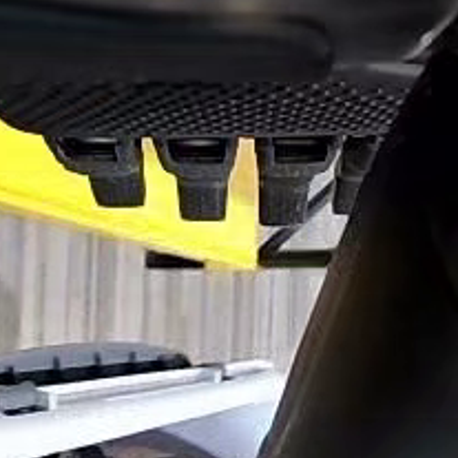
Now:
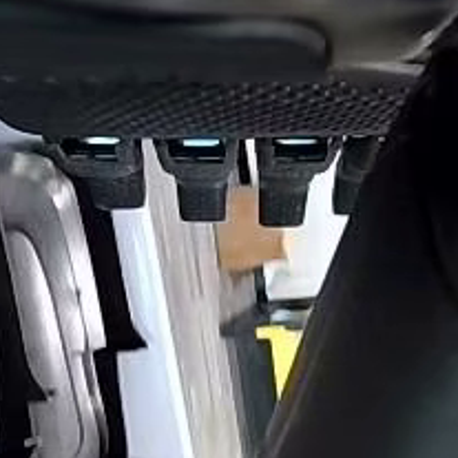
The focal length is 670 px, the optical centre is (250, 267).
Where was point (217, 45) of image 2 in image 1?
on the gripper
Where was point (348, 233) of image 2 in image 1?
on the gripper
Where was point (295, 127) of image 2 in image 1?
on the gripper
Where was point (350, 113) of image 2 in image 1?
on the gripper
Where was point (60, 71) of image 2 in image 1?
on the gripper
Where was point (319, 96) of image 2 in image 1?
on the gripper
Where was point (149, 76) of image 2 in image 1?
on the gripper
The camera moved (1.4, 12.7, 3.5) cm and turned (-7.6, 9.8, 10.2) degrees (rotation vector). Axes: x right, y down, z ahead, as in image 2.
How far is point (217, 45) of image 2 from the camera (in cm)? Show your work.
In image 1: it moves with the camera, so can't triangulate
Depth ≈ 5.5 cm
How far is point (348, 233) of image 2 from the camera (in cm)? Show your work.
In image 1: it moves with the camera, so can't triangulate
Depth ≈ 6.4 cm
